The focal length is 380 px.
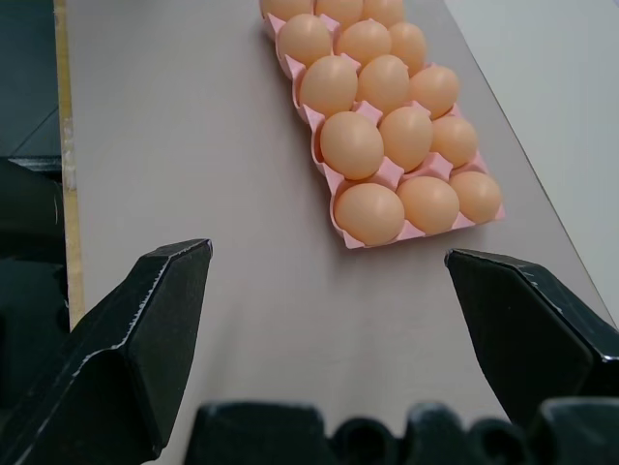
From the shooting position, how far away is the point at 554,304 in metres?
0.066

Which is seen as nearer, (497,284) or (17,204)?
(497,284)

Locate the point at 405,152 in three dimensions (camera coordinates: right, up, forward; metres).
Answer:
(0.069, 0.054, 0.260)

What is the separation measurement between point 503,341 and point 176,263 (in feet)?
0.224

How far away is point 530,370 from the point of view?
2.73 inches

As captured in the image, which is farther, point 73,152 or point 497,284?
point 73,152

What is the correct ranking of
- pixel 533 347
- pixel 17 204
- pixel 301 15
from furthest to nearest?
pixel 17 204 → pixel 301 15 → pixel 533 347

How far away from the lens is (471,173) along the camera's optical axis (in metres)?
0.274

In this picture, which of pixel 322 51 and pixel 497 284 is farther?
pixel 322 51

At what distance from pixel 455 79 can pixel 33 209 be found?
1.491 ft

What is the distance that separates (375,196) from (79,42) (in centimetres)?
25.8

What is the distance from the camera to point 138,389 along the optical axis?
0.198 feet

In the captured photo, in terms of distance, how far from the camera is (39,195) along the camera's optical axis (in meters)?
0.440

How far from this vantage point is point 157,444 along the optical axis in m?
0.067

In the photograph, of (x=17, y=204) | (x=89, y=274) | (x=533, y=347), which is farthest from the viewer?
(x=17, y=204)

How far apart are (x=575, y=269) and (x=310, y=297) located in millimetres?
235

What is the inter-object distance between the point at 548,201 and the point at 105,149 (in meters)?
0.367

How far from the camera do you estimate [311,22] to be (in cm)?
27.5

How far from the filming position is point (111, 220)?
9.36 inches

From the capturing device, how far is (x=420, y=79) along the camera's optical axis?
0.291m

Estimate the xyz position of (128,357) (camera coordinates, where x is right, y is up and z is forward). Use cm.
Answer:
(-2.7, -1.9, 5.7)

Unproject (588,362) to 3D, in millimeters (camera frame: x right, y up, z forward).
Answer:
(44, -20, 58)

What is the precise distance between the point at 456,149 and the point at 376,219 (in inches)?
3.78
